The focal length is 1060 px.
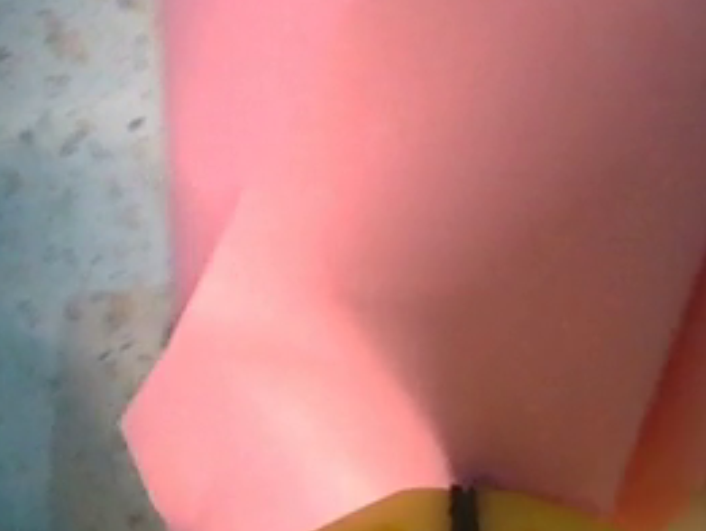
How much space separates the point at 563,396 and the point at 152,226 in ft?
0.199

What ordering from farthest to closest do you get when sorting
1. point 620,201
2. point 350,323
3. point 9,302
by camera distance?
1. point 9,302
2. point 350,323
3. point 620,201

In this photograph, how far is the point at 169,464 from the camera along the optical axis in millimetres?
127

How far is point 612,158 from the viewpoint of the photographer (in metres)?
0.074

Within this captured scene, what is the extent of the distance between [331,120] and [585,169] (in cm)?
2.4

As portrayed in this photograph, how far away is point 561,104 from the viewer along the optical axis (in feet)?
0.244

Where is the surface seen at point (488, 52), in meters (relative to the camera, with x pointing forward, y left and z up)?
(0.077, -0.010, 0.016)

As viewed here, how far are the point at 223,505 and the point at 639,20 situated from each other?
2.99 inches

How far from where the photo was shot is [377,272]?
0.297 feet

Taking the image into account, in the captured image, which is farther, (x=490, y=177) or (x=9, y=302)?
(x=9, y=302)

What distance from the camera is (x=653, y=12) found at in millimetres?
69

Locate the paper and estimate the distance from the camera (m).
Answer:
[504, 199], 0.080 m

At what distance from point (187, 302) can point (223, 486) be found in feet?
0.068

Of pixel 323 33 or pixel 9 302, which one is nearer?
pixel 323 33

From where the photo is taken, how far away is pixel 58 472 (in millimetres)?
164

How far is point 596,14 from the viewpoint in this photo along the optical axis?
7.1 centimetres

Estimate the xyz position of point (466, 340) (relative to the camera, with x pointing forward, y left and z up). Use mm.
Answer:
(87, -9, -6)

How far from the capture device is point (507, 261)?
8.2 cm
